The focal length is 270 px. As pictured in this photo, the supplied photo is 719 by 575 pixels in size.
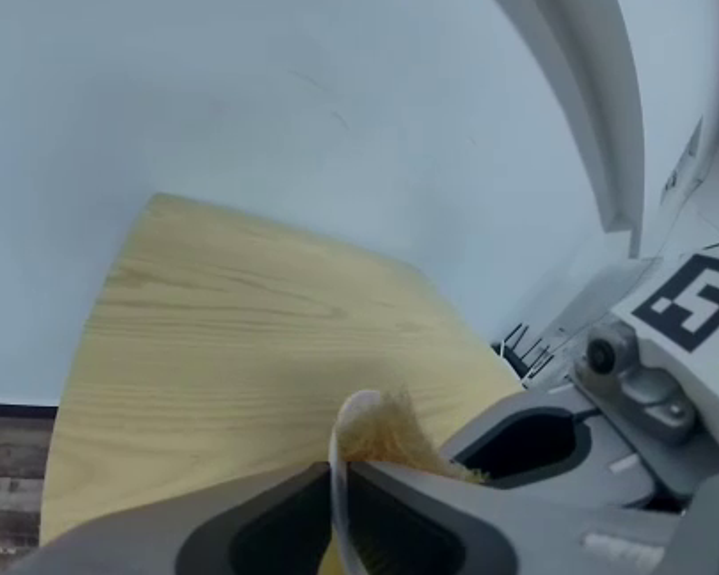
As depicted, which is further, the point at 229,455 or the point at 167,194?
the point at 167,194

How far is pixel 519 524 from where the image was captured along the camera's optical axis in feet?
0.139

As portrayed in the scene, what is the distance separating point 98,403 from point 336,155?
0.455m

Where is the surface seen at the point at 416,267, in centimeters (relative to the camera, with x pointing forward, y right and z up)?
(65.8, 13.9, 5.1)

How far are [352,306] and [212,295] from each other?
17.5 centimetres

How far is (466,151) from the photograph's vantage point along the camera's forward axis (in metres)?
0.533

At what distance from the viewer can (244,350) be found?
0.204 meters

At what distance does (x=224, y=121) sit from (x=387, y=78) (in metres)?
0.260

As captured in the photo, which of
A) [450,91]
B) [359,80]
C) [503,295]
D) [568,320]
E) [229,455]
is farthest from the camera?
[568,320]

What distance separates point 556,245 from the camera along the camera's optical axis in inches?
36.10

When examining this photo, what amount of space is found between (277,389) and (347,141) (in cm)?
40.5

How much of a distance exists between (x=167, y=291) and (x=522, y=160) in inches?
30.51

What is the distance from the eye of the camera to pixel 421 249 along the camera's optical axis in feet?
2.113

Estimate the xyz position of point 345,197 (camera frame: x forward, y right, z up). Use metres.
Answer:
(0.490, -0.024, 0.167)

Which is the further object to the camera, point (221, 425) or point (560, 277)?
point (560, 277)

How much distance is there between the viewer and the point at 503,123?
0.520 m

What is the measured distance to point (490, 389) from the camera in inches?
13.92

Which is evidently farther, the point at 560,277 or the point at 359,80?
the point at 560,277

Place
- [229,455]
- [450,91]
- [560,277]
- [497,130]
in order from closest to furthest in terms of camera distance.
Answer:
1. [229,455]
2. [450,91]
3. [497,130]
4. [560,277]

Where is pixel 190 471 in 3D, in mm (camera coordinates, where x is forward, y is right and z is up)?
(112, -95, -103)

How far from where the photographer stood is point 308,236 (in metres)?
0.466

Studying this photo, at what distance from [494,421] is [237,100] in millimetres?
456

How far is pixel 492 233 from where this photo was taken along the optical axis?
2.360 feet
